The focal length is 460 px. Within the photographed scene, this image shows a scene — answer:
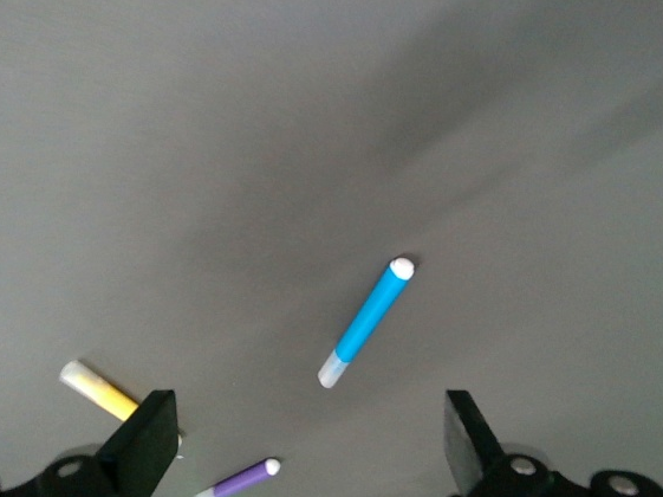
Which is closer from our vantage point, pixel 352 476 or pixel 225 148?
pixel 225 148

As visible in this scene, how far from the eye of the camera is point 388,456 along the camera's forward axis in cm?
44.1

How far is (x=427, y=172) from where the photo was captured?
9.51 inches

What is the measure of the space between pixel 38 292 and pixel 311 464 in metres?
0.30

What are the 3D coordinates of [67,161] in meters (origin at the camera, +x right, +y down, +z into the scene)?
(-0.137, -0.045, 0.236)

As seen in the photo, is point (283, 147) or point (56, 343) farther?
point (56, 343)

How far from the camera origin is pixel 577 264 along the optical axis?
28.4 centimetres

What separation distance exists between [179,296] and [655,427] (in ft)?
1.41

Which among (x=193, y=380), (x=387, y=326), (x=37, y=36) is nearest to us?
(x=37, y=36)

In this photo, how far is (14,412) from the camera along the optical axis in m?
0.39

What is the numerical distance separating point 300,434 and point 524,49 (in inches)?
13.94

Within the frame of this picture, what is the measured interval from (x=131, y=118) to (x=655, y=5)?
0.785 ft

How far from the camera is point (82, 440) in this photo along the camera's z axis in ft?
1.39

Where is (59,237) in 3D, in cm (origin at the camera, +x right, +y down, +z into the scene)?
(-16.0, -0.7, 26.8)

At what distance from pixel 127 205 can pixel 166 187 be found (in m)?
0.03

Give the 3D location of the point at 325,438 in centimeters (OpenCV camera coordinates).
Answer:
(-0.5, 17.4, 41.8)

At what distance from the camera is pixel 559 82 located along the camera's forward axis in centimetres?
21.1

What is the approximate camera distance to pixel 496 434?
0.41 metres

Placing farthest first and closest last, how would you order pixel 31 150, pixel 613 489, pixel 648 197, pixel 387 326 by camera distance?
pixel 387 326 > pixel 648 197 > pixel 31 150 > pixel 613 489

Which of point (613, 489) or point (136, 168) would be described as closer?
point (613, 489)

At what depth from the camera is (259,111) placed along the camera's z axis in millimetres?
220

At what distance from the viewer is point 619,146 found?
232mm

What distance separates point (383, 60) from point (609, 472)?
17.4 cm
